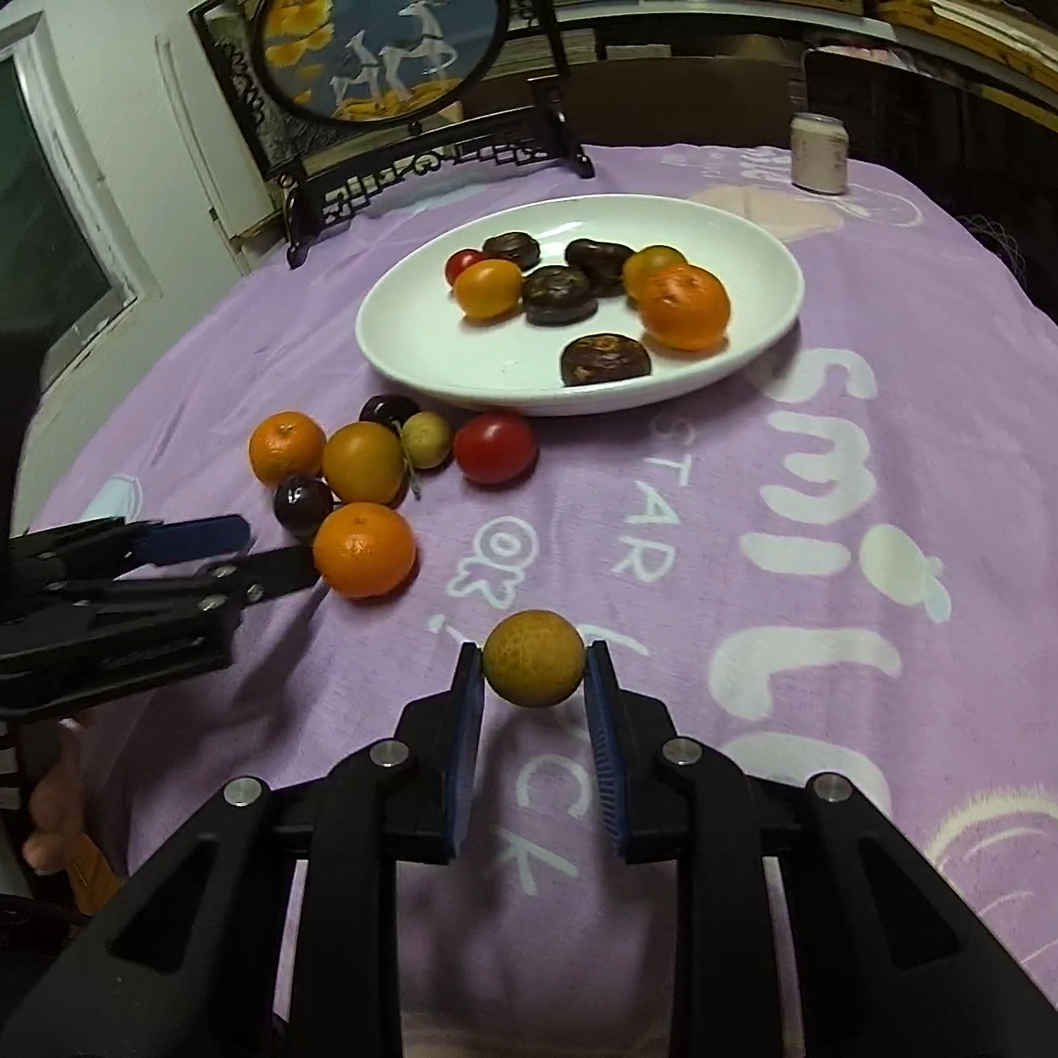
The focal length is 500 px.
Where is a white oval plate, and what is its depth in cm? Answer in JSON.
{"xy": [757, 253], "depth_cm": 24.9}
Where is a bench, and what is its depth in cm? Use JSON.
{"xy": [952, 424], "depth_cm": 17.4}
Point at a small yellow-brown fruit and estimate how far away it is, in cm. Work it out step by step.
Pixel: (535, 657)
Edges: (481, 659), (584, 659)
Size in pixels = 584 - 481 = 103 px
Actual size ≈ 2.4 cm
Distance from the camera = focal length · actual size / size in pixels = 500 · 2.4 / 103 = 11.7 cm
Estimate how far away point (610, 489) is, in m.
0.193
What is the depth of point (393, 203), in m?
0.538
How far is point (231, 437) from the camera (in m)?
0.275
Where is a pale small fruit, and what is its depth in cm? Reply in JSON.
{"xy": [427, 440], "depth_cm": 20.8}
